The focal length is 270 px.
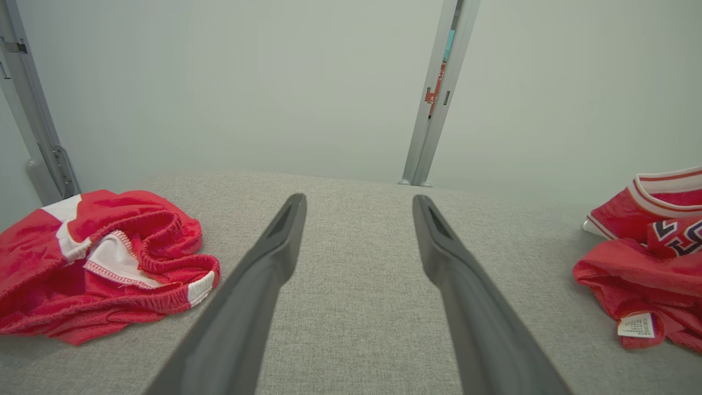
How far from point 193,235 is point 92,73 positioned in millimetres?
683

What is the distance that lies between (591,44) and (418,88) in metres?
0.425

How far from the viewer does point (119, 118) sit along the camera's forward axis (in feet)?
2.203

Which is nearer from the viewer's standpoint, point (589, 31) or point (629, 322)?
point (629, 322)

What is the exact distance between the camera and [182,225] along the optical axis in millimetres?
256

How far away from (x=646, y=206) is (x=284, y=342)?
366mm

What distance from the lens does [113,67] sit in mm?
614

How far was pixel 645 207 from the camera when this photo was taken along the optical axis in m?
0.256

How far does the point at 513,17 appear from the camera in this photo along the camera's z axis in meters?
0.587

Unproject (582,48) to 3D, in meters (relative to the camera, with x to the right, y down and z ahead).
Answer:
(0.559, -0.342, 0.616)

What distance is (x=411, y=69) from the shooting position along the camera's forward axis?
63.7 centimetres

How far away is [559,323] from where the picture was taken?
0.238 m

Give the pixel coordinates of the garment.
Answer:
(653, 269)

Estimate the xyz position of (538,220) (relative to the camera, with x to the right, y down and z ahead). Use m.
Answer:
(0.289, 0.047, 0.403)

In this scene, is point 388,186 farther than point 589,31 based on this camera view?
No

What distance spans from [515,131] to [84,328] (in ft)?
2.851

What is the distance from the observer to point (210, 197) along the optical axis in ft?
1.157

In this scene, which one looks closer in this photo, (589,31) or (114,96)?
(589,31)
